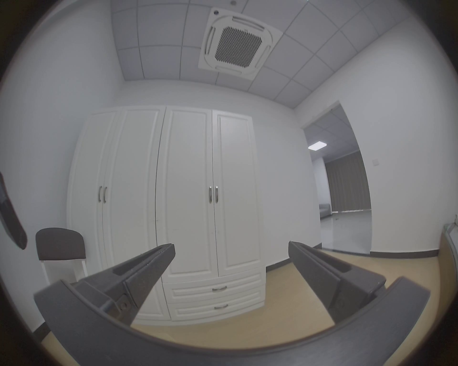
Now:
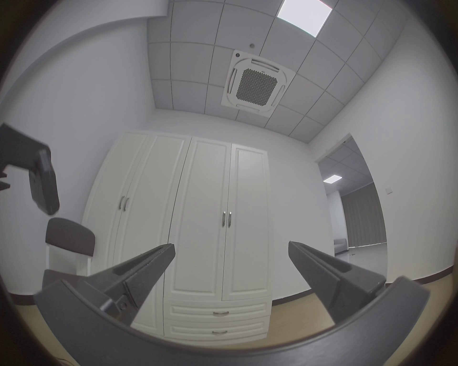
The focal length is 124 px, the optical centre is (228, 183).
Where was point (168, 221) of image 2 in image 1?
[151, 205]
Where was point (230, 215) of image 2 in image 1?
[216, 190]
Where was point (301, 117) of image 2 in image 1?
[288, 81]
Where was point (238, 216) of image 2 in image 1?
[225, 190]
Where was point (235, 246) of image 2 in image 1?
[225, 220]
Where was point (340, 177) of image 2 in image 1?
[325, 144]
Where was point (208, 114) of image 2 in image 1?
[184, 79]
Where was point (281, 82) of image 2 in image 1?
[266, 42]
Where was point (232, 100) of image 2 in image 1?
[210, 62]
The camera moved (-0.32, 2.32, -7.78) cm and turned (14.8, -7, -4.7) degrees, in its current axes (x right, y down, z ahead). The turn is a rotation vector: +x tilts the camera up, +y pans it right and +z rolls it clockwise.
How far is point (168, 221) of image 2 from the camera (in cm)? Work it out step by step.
In image 1: (151, 205)
Lens distortion: too large to triangulate
Depth ≈ 79.8 cm
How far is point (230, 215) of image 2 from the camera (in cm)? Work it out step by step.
In image 1: (216, 190)
Lens distortion: small
Corrected for the turn = (216, 190) rotated by (-14.8, 7, 4.7) degrees = (229, 223)
Shift in y = 223 − 215 = 8 px, too small to triangulate
Depth ≈ 92.2 cm
